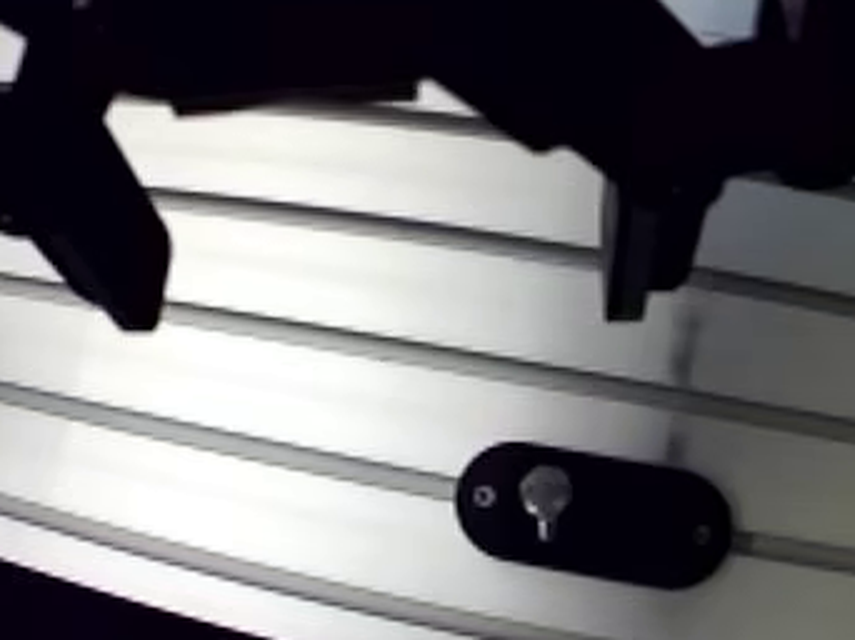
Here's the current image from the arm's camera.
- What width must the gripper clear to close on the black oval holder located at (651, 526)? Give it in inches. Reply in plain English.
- The width across the black oval holder located at (651, 526) works out to 1.8 in.
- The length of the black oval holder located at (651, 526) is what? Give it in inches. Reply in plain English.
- At full length, the black oval holder located at (651, 526) measures close to 4.1 in.
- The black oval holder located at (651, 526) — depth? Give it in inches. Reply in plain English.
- The distance between the lens and the black oval holder located at (651, 526) is 13.9 in.
